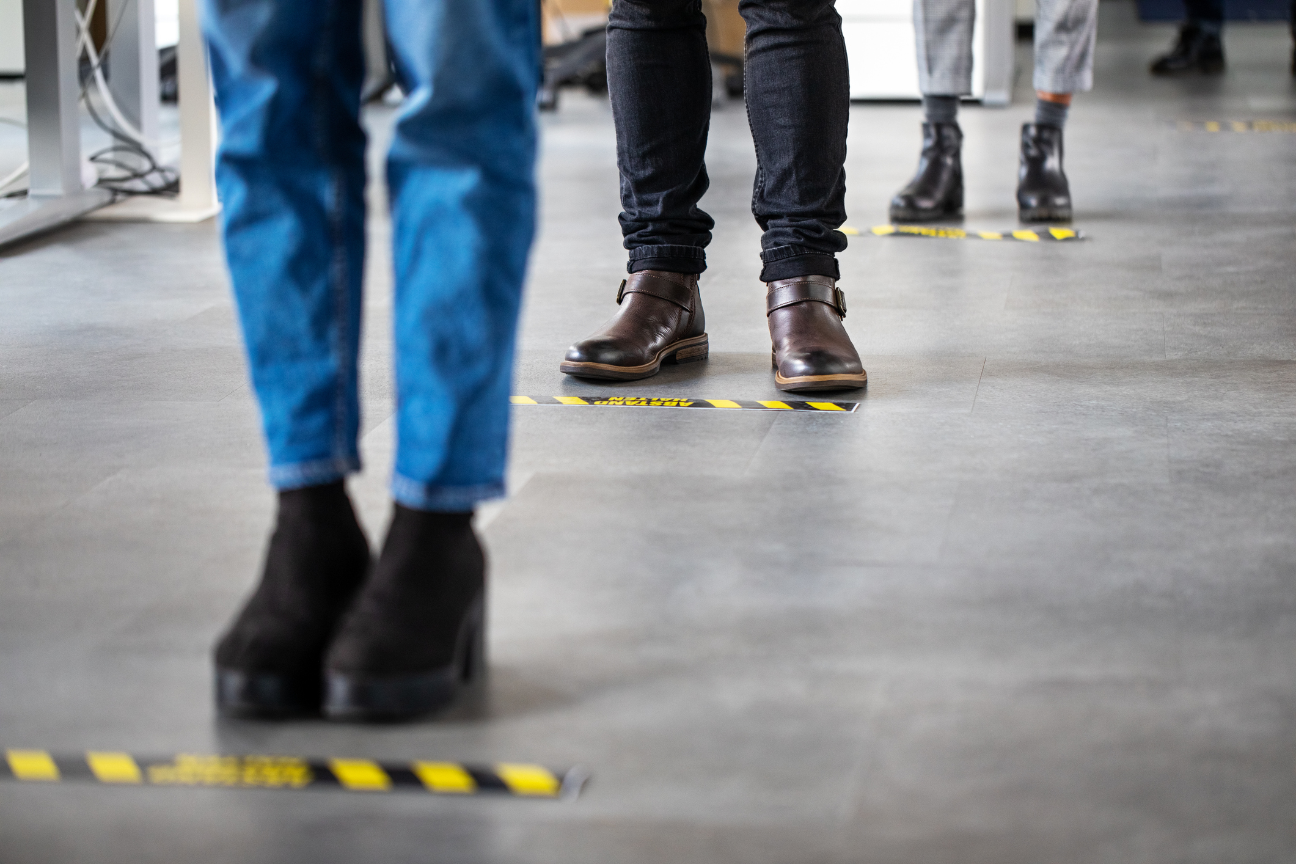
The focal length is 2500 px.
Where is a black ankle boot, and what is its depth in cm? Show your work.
Pixel: (293, 608)
Endpoints: (252, 714), (340, 481)
Size in pixels = √((340 - 252)² + (714 - 481)²) = 249 px
Physical size ≈ 18.2 cm
Depth = focal length × physical size / size in pixels = 2500 × 18.2 / 249 = 182.7 cm
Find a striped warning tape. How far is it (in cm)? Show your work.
Pixel: (684, 402)
Endpoints: (508, 399), (858, 404)
Size in pixels = √((858 - 508)² + (404 - 399)²) = 350 px
Physical size ≈ 37.8 cm
Depth = focal length × physical size / size in pixels = 2500 × 37.8 / 350 = 270.0 cm
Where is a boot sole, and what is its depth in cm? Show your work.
Pixel: (410, 685)
Endpoints: (328, 718), (485, 651)
Size in pixels = √((485 - 328)² + (718 - 651)²) = 171 px
Physical size ≈ 12.3 cm
Depth = focal length × physical size / size in pixels = 2500 × 12.3 / 171 = 179.8 cm
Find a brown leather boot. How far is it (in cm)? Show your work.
Pixel: (644, 329)
Endpoints: (572, 374), (698, 294)
Size in pixels = √((698 - 572)² + (374 - 294)²) = 149 px
Physical size ≈ 16.9 cm
Depth = focal length × physical size / size in pixels = 2500 × 16.9 / 149 = 283.6 cm
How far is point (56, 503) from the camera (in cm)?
229.8
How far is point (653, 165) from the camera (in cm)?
282.4
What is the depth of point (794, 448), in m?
2.491
